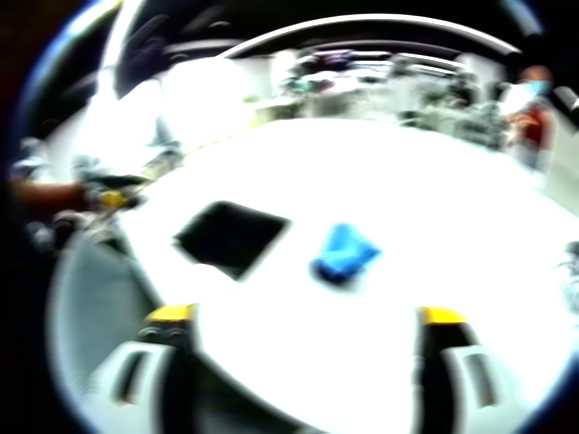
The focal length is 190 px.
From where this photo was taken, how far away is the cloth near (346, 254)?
About 221 millimetres.
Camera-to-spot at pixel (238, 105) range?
4138 millimetres, roughly.
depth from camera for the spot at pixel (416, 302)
Depth: 191 millimetres.
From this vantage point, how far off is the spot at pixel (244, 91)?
About 4423 millimetres from the camera.
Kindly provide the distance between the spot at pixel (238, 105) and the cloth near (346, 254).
Somewhere around 5212 millimetres.
